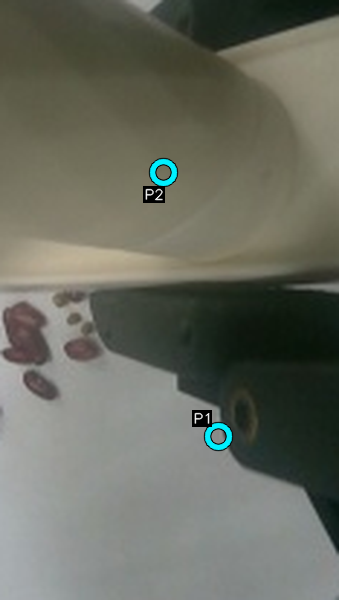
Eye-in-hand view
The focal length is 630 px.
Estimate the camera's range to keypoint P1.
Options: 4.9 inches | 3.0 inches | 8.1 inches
8.1 inches
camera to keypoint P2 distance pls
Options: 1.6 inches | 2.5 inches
2.5 inches
